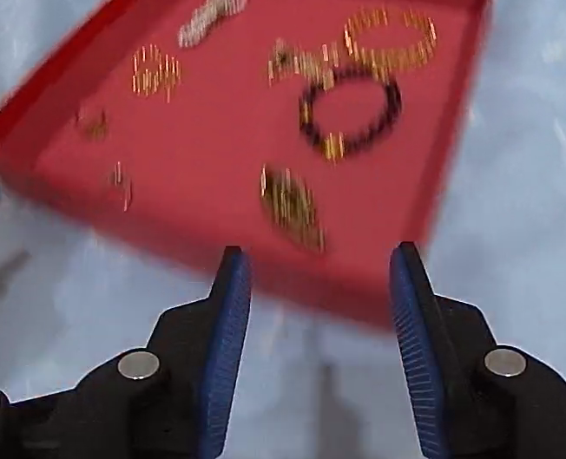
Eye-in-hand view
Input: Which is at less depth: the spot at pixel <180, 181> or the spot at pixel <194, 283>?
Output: spot at pixel <194, 283>
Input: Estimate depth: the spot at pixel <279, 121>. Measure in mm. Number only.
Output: 301
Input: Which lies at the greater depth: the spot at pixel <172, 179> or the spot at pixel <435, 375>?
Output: spot at pixel <172, 179>
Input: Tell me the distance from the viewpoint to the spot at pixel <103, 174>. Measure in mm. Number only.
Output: 298
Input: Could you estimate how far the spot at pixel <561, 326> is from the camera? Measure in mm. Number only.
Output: 209
